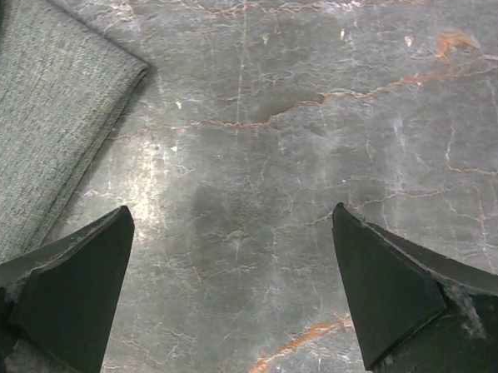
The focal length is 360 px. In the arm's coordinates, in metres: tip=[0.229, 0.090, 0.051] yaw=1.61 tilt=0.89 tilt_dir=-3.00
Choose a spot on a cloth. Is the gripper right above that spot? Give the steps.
Cloth: pixel (10, 85)
Where the gripper would land: (242, 205)
Error right in the picture ≈ -0.136 m
Error up in the picture ≈ 0.068 m
Picture right, in the arm's axes = (cos(yaw), sin(yaw)) = (cos(1.61), sin(1.61)) = (-0.039, 0.999)
Picture up, in the arm's axes = (-sin(yaw), cos(yaw)) = (-0.999, -0.039)
Move = error right · picture right + error up · picture up = -0.136 · (-0.039, 0.999) + 0.068 · (-0.999, -0.039) = (-0.063, -0.139) m
Target = tip + move = (0.229, 0.090) + (-0.063, -0.139) = (0.166, -0.049) m
Length of the move = √((-0.063)² + (-0.139)²) = 0.153 m
Lined up (within 0.02 m)? 0.153 ≥ 0.02, so no
